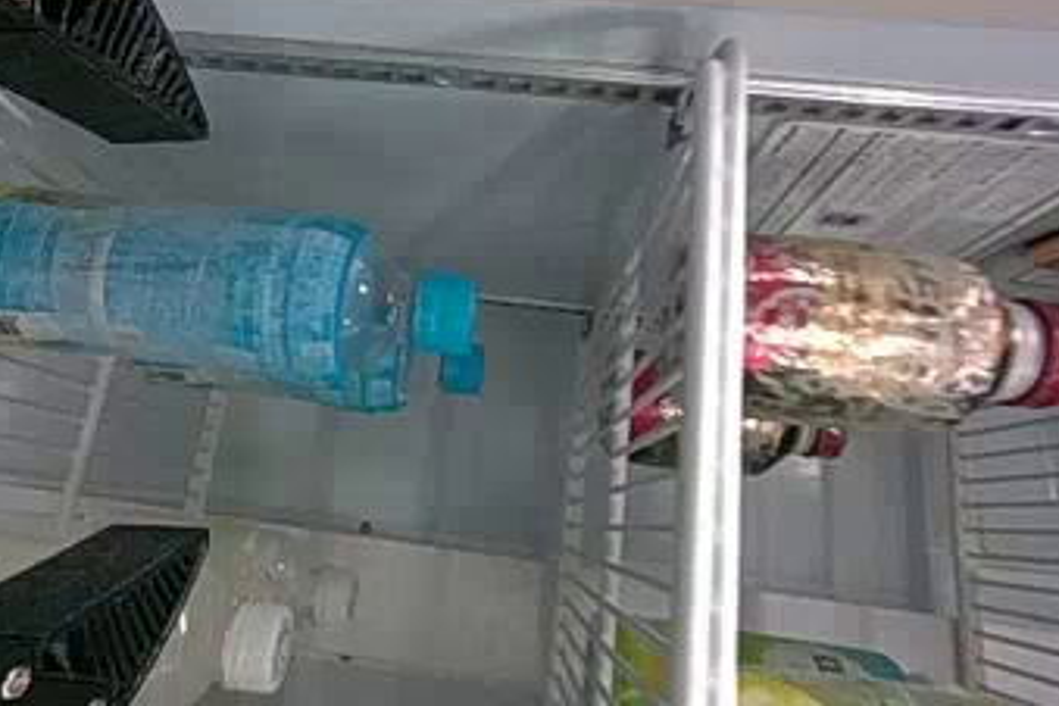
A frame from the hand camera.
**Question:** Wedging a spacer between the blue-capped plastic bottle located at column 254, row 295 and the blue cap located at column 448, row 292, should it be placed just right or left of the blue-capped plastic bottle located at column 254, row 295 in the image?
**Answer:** Right.

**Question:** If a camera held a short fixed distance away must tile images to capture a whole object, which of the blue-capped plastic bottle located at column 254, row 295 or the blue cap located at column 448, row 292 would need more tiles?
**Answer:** The blue-capped plastic bottle.

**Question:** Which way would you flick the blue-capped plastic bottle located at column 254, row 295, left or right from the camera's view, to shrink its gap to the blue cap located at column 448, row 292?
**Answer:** Right.

